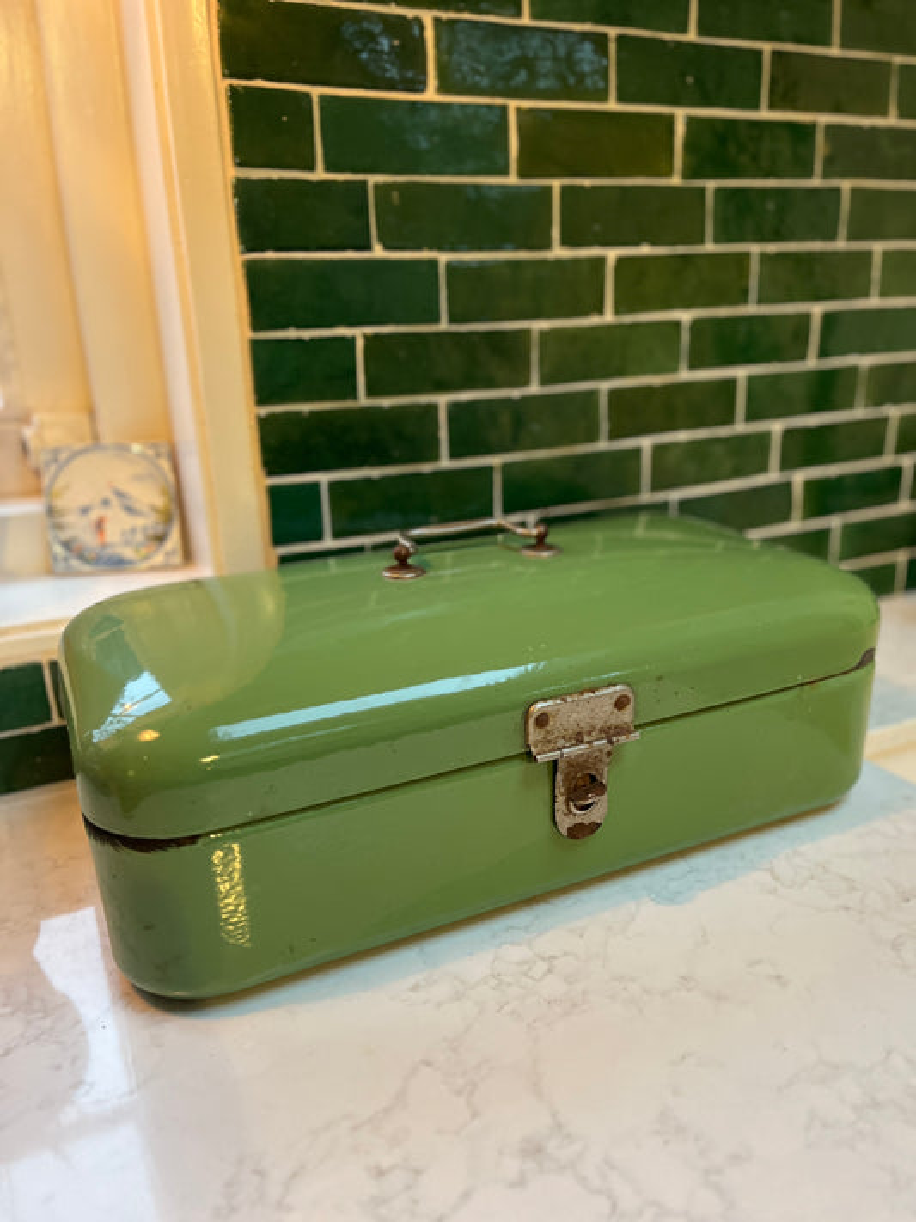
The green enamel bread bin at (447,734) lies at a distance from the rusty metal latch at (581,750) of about 0.074 m.
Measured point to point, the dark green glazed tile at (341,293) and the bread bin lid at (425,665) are 0.297 m apart.
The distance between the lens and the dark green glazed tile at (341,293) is 0.792 m.
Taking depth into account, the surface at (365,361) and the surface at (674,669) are 0.304 m apart.
